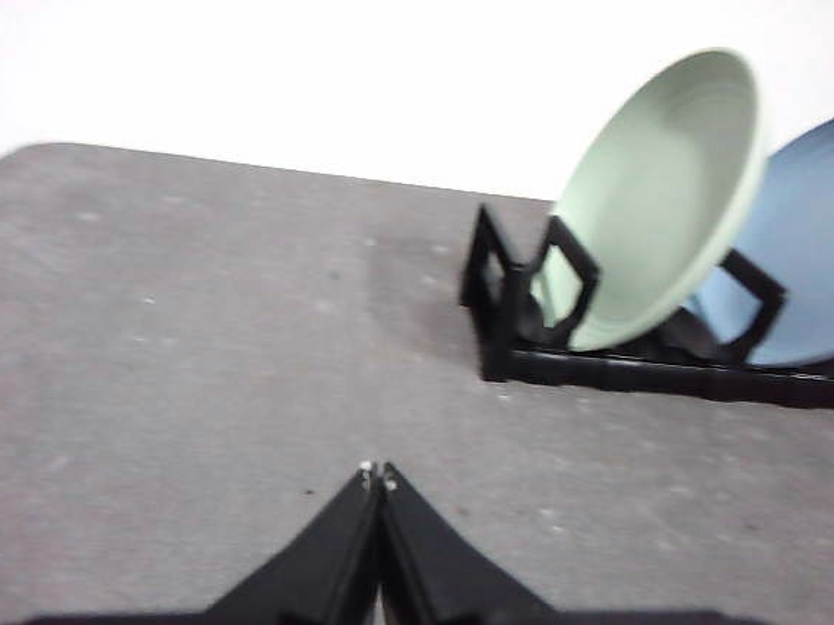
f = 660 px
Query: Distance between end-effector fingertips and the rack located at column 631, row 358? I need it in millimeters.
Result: 336 millimeters
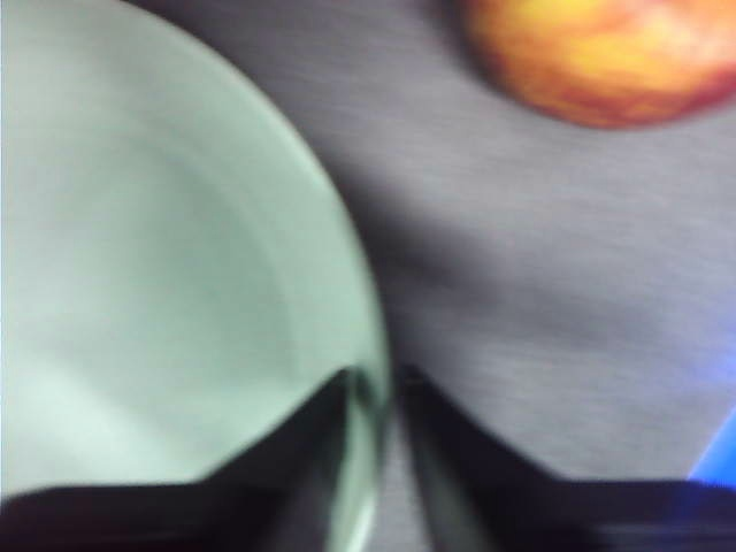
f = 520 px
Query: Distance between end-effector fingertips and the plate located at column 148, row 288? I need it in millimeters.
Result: 72 millimeters
